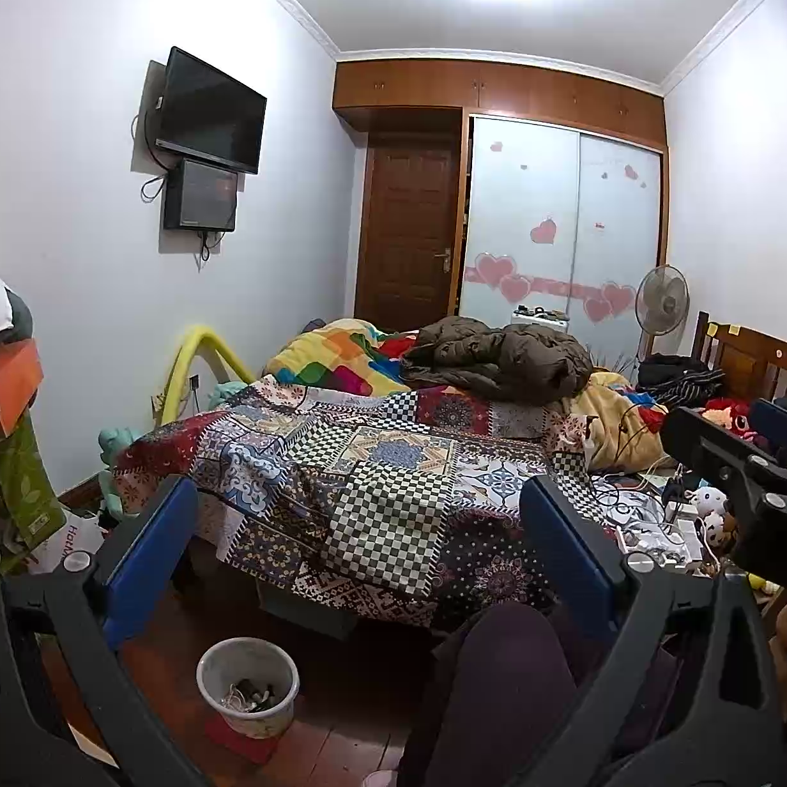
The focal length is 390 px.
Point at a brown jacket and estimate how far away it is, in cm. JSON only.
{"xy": [499, 356], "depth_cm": 102.4}
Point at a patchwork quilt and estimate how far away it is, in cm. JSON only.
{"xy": [378, 468], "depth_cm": 75.3}
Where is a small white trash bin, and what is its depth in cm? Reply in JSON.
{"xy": [248, 692], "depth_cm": 59.5}
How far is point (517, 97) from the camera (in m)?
2.126
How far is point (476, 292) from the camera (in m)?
2.595
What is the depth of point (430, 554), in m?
0.615
